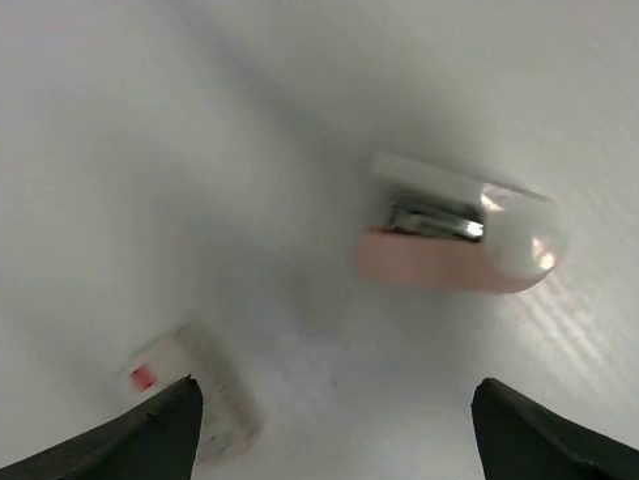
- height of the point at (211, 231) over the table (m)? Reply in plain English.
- It's 0.000 meters up.
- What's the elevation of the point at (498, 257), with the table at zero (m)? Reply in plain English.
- It's 0.024 meters up.
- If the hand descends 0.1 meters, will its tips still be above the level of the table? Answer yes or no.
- no
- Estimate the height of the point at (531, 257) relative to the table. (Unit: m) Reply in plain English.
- It's 0.025 meters up.
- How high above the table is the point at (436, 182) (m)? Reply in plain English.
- It's 0.018 meters up.
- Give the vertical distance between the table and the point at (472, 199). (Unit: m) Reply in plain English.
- It's 0.024 meters up.
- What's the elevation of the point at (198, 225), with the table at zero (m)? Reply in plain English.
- Its height is 0.000 meters.
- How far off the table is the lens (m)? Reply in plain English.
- It's 0.190 meters up.
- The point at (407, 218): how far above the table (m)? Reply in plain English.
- Its height is 0.019 meters.
